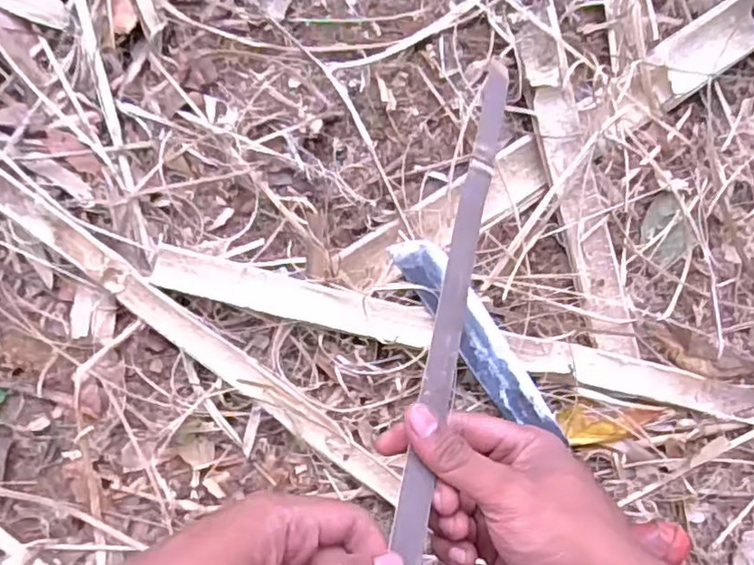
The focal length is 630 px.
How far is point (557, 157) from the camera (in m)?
0.525
